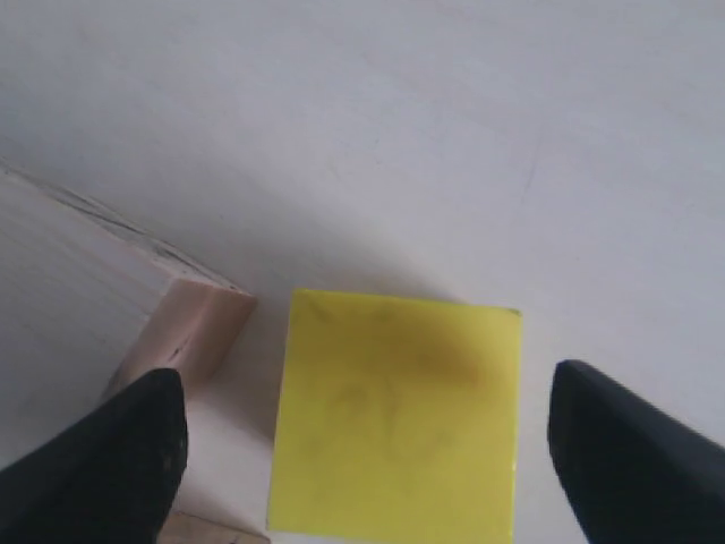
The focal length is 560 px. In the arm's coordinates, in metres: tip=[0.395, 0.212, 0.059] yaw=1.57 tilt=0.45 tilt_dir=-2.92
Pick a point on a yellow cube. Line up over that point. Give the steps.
Yellow cube: pixel (397, 439)
Where the gripper would land: (373, 391)
Gap right in the image ≈ 0.006 m
Gap up in the image ≈ -0.010 m
Image right, in the arm's axes = (cos(yaw), sin(yaw)) = (cos(1.57), sin(1.57)) = (0.001, 1.000)
Image up, in the arm's axes = (-sin(yaw), cos(yaw)) = (-1.000, 0.001)
Move = gap right × image right + gap up × image up = 0.006 × (0.001, 1.000) + (-0.010) × (-1.000, 0.001) = (0.010, 0.006) m
Goal = tip + move = (0.395, 0.212) + (0.010, 0.006) = (0.405, 0.218) m
Distance to move = √(0.010² + 0.006²) = 0.012 m
Lined up before moving (within 0.02 m)? 0.012 < 0.02, so yes
